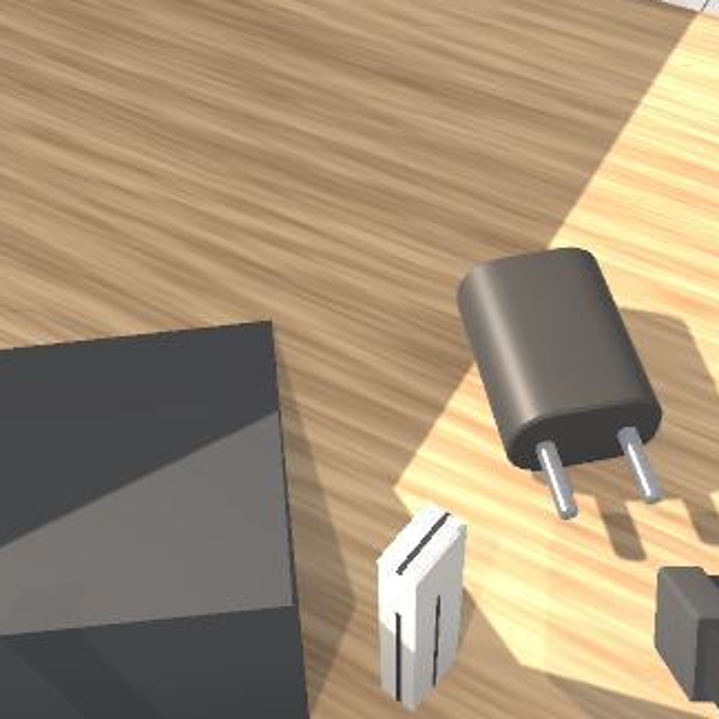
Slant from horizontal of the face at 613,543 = 0 degrees
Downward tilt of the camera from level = 53 degrees
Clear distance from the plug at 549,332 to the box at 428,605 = 0.036 metres
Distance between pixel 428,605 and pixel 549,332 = 0.087 metres
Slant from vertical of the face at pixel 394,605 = 0 degrees
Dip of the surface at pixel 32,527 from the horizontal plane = 26 degrees
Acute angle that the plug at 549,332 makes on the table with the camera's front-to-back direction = 10 degrees
